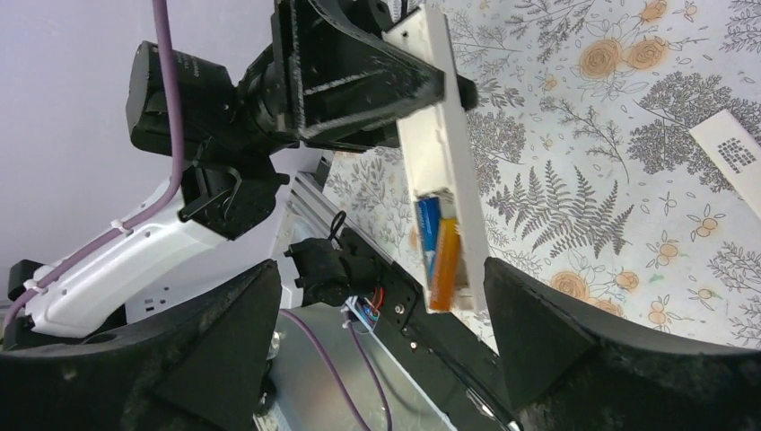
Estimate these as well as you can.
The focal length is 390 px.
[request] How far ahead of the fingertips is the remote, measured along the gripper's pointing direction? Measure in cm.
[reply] 16.8 cm
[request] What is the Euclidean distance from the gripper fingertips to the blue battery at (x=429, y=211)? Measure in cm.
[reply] 4.9 cm
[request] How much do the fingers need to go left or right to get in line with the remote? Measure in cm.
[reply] right: 27.7 cm
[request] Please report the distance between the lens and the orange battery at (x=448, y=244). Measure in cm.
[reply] 17.9 cm
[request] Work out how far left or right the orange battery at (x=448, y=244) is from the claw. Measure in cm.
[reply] right: 3.0 cm
